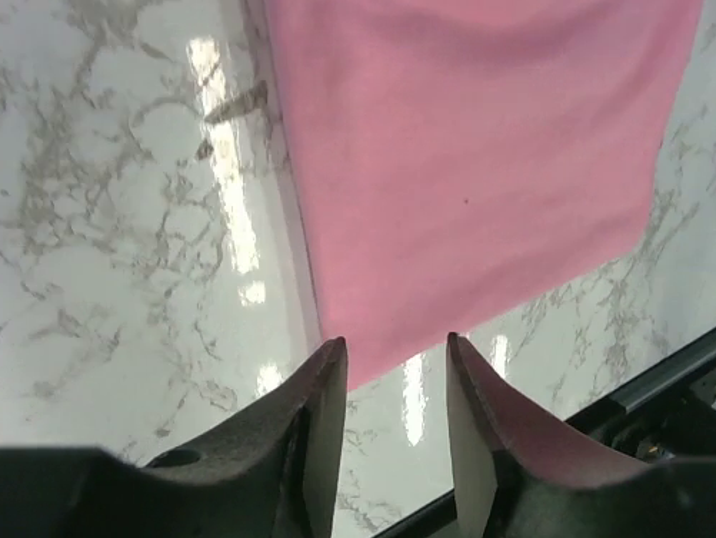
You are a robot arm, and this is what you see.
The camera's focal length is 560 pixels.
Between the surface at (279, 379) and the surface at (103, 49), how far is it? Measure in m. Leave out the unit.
0.161
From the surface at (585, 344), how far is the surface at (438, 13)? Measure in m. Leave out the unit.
0.293
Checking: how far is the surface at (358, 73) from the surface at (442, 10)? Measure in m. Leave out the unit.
0.044
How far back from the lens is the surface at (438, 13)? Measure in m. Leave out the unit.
0.217
